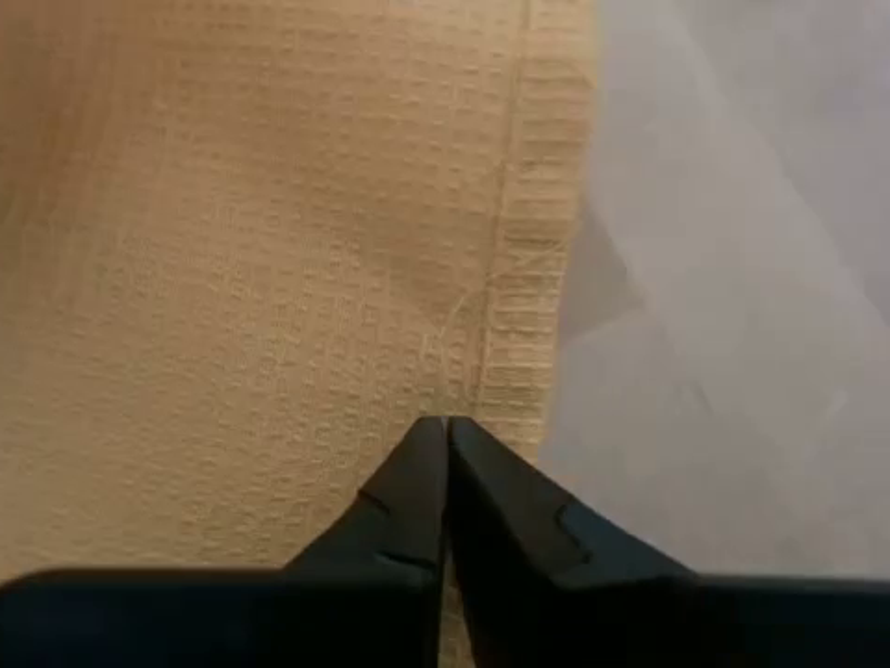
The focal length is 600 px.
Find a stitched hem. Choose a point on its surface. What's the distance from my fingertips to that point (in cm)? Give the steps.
Where the fingertips would meet: at (451, 440), depth: about 10.9 cm
Stitched hem: at (527, 279), depth: about 11.9 cm
Forward = object depth - fingertip depth = 11.9 - 10.9 = 1.0 cm
Right of the fingertips: about 1.6 cm
Down from the fingertips: about -3.0 cm
Total distance = sqrt(forward^2 + right^2 + down^2) = sqrt(1.0^2 + 1.6^2 + (-3.0)^2) = 3.5 cm
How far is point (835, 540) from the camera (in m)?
0.111
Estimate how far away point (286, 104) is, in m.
0.130
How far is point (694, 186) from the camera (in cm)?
12.8
